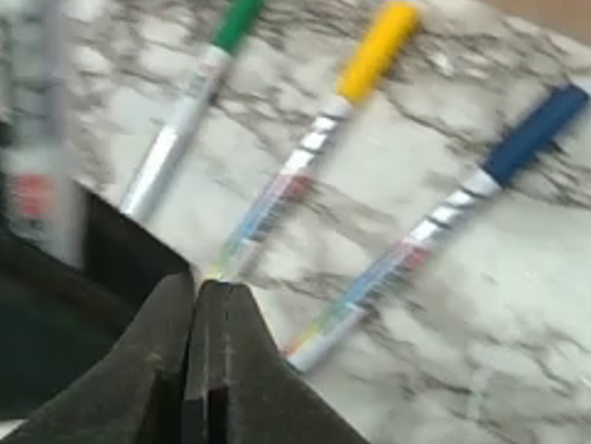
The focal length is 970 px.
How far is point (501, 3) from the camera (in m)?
0.344
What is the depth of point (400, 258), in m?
0.326
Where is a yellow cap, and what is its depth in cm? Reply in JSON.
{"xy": [398, 15], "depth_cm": 35.4}
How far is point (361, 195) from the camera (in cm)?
35.1
